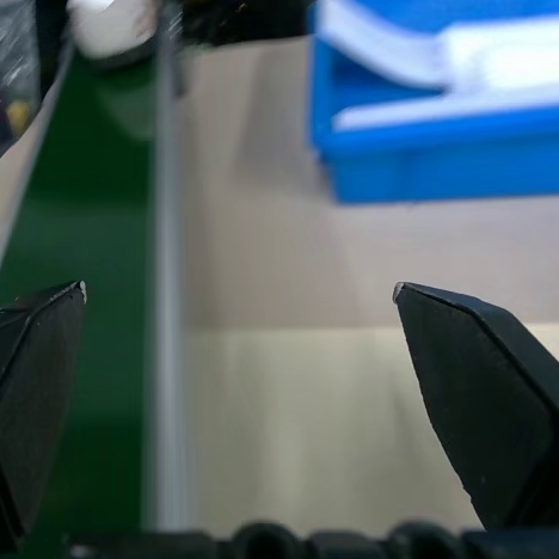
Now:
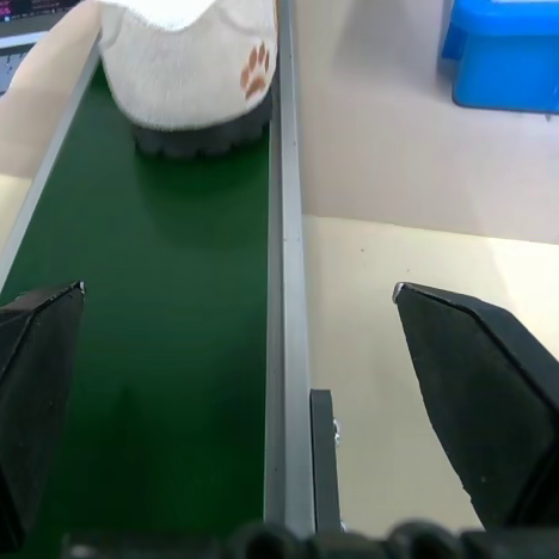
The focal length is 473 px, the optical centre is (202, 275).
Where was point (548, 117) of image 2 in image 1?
[411, 207]
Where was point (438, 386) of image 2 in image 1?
on the gripper
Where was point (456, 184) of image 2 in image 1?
[340, 281]
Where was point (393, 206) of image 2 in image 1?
[287, 310]
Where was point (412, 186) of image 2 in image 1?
[303, 289]
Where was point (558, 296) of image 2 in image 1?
hidden
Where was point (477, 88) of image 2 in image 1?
[347, 190]
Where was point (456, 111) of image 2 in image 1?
[336, 210]
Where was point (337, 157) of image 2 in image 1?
[237, 270]
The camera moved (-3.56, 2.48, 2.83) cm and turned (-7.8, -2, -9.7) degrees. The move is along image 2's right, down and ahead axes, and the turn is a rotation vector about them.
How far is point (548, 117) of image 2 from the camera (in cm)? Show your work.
Same point in image 1: (411, 207)
Lens distortion: too large to triangulate
Estimated depth ≈ 23.7 cm
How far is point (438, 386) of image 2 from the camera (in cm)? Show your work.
Same point in image 1: it moves with the camera, so can't triangulate
Estimated depth ≈ 8.7 cm
